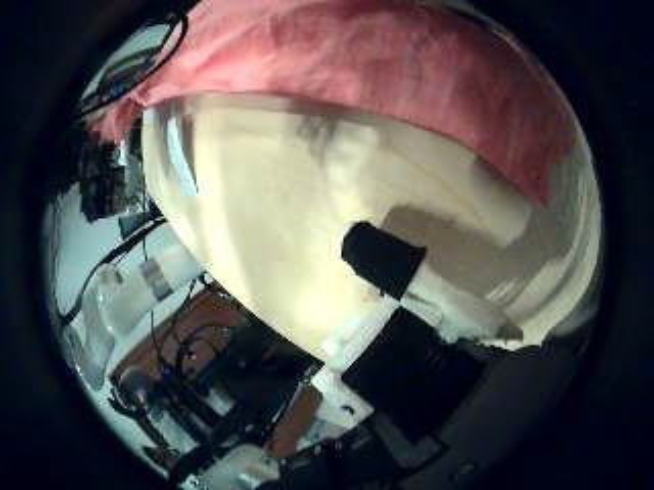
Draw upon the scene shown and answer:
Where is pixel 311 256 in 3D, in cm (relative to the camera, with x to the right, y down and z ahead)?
(-0.6, 1.0, 9.8)

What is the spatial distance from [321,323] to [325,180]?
12.4cm

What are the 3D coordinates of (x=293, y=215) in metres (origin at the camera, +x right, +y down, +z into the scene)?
(-0.017, -0.015, 0.089)

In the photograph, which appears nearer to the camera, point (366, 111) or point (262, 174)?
point (366, 111)

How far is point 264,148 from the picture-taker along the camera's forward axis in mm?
76

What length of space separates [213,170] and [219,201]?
0.027 m

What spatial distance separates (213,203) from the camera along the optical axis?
12.6cm

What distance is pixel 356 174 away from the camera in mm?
63

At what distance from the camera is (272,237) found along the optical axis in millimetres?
107

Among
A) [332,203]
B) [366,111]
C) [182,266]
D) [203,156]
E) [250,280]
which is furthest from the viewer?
[182,266]

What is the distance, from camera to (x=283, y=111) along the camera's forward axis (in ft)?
0.200

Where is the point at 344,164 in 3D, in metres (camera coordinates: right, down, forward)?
(0.010, -0.033, 0.063)

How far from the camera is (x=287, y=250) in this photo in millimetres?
106

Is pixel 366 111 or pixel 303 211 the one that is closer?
pixel 366 111

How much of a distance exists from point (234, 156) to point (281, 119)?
0.047 metres

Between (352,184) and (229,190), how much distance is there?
9.5 cm

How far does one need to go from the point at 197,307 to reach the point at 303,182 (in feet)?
6.239

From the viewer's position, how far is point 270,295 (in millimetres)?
153

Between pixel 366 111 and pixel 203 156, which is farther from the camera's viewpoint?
pixel 203 156

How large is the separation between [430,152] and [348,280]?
0.080 meters

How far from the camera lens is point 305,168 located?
0.072m

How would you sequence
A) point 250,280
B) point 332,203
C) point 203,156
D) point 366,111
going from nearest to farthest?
point 366,111 < point 332,203 < point 203,156 < point 250,280

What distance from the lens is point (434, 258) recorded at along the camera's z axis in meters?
0.063
